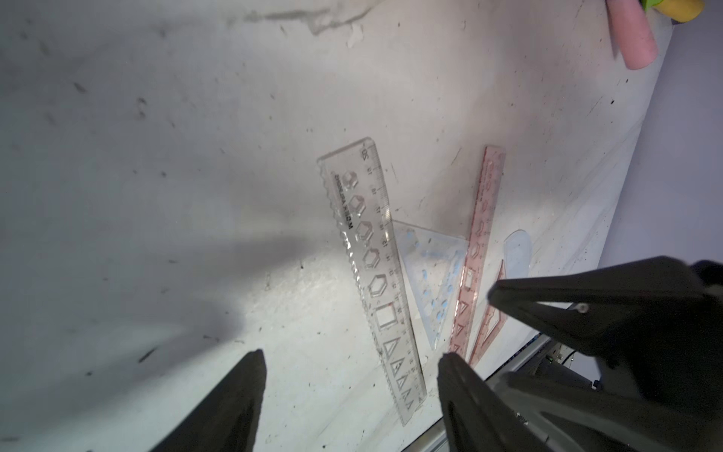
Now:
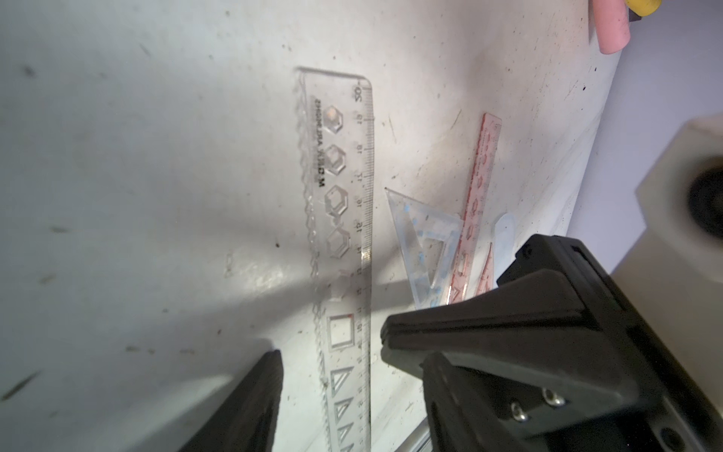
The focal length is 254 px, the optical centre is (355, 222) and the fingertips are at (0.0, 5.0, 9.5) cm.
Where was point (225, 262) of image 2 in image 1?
[265, 280]
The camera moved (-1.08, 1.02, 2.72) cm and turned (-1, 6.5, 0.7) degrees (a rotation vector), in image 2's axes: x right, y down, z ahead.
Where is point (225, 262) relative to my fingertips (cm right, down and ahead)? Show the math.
Same point in image 1: (265, 280)
Lens distortion: small, but non-square pixels can throw off triangulation
Depth by eye ≈ 7.6 cm
Right of the camera = (x − centre x) × depth / focal length = (225 − 355) × 7.6 / 254 = -3.9 cm
Down from the camera = (y − centre y) × depth / focal length = (262 − 222) × 7.6 / 254 = 1.2 cm
From the fingertips = (right, down, depth) − fingertips = (-3.9, 1.2, 7.6) − (0.0, 5.0, 9.5) = (-3.9, -3.8, -1.9) cm
Between the fingers? no
